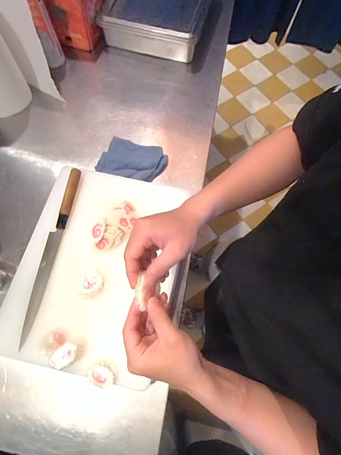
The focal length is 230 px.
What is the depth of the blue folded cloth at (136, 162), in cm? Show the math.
Edges: (102, 153), (166, 167)
Actual size parallel to the image plane ≈ 16.0 cm
Size in pixels = √((166 − 102)² + (167 − 153)²) = 66 px
Depth = focal length × actual size ÷ size in pixels = 230 × 16.0 ÷ 66 = 55.8 cm
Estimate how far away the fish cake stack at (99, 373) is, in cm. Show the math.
Edges: (87, 375), (115, 375)
Actual size parallel to the image plane ≈ 4.6 cm
Size in pixels = 115 − 87 = 28 px
Depth = focal length × actual size ÷ size in pixels = 230 × 4.6 ÷ 28 = 37.8 cm
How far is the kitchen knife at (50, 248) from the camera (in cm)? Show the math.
Edges: (77, 168), (19, 347)
Actual size parallel to the image plane ≈ 36.6 cm
Size in pixels = √((77 − 19)² + (347 − 168)²) = 188 px
Depth = focal length × actual size ÷ size in pixels = 230 × 36.6 ÷ 188 = 44.8 cm
